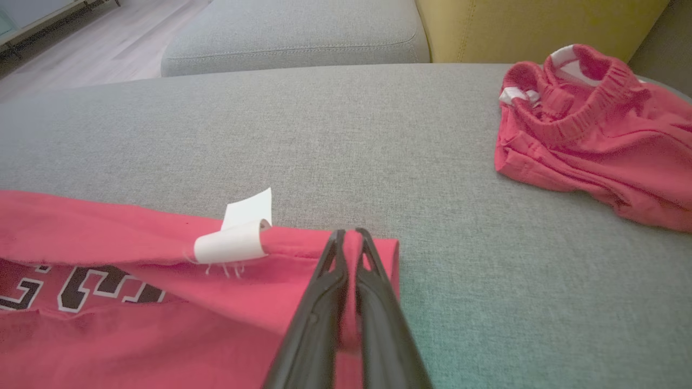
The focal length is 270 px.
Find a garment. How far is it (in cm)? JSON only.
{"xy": [594, 136], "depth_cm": 17.2}
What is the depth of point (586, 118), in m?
0.170
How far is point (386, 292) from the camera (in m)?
0.073
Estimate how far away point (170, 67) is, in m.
0.521
